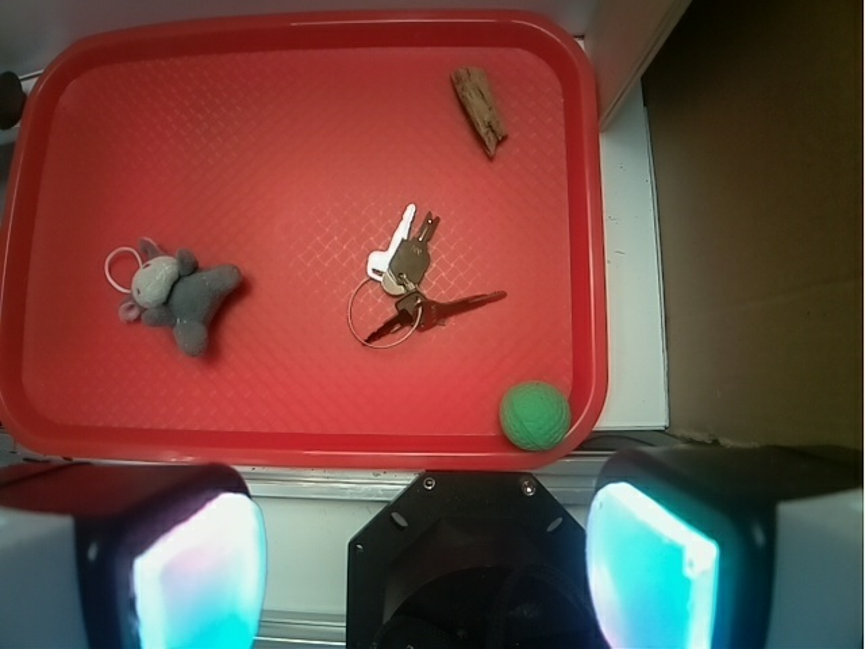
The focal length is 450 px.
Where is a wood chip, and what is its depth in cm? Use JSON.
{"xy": [477, 110], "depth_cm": 30.6}
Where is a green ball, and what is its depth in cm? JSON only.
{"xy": [535, 413], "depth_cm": 26.2}
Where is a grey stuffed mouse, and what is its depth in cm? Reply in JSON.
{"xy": [172, 290], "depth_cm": 28.1}
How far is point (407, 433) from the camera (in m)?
0.298
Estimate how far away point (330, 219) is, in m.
0.312
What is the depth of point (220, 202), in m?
0.316
